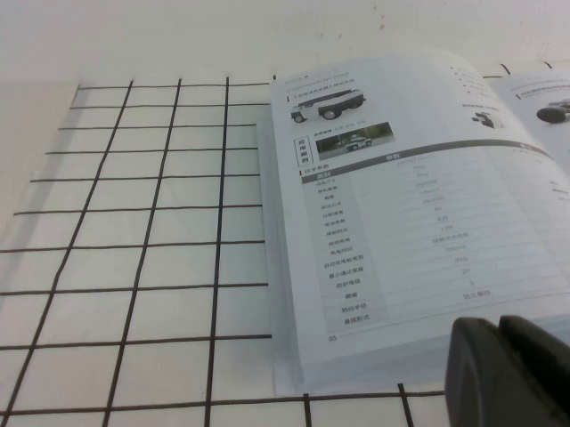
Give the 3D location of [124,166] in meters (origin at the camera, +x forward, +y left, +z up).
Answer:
(0.443, 0.129, 0.044)

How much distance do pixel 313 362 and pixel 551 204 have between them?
178mm

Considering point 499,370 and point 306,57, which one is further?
point 306,57

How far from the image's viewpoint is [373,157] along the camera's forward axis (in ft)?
1.222

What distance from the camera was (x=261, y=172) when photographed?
0.437 m

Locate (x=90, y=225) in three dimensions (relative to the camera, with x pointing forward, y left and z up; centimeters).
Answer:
(38.6, 13.7, -0.3)

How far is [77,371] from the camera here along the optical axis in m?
0.292

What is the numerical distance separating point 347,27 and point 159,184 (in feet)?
0.878

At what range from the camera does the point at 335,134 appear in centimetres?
40.8

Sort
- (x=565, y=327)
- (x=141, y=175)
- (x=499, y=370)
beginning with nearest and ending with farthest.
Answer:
1. (x=499, y=370)
2. (x=565, y=327)
3. (x=141, y=175)

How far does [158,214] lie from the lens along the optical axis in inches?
15.55

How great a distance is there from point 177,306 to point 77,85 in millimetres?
329

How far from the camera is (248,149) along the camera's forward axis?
46.3 centimetres

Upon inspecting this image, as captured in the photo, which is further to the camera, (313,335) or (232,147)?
(232,147)

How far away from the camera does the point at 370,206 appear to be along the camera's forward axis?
1.106ft

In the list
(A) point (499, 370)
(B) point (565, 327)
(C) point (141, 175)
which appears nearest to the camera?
(A) point (499, 370)

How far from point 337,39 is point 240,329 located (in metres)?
0.361

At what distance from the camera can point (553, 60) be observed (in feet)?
1.941

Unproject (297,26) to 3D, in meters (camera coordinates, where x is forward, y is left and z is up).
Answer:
(0.547, -0.015, 0.197)

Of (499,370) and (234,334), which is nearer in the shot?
(499,370)

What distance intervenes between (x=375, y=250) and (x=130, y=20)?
367mm

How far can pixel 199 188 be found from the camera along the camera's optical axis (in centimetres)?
42.1

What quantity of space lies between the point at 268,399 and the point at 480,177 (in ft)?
0.628
